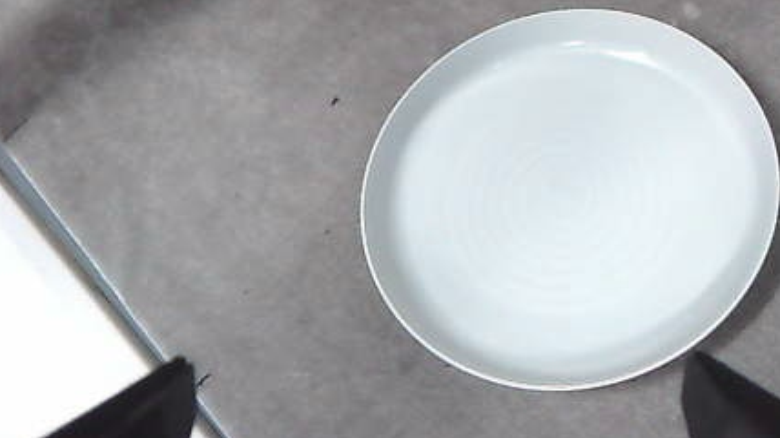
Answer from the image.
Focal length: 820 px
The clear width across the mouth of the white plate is 6.9 inches.
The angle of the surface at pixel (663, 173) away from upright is 89 deg.
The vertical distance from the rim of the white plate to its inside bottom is 0.5 inches.
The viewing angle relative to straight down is 31 deg.
